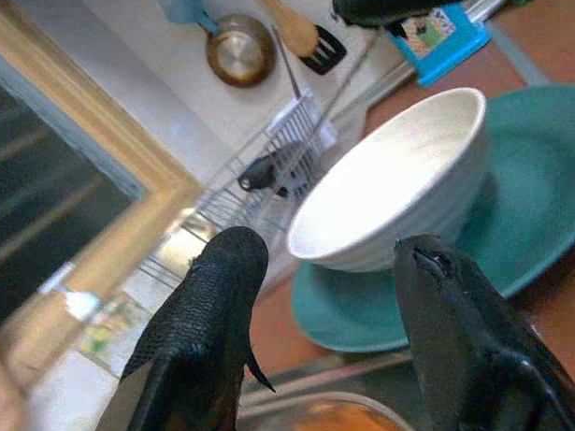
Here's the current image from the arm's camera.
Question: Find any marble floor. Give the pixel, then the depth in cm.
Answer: not found

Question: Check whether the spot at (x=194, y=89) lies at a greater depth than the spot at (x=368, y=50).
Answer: yes

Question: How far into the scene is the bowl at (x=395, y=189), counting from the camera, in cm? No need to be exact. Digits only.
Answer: 32

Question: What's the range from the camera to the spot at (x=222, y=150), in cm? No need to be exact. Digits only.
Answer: 90

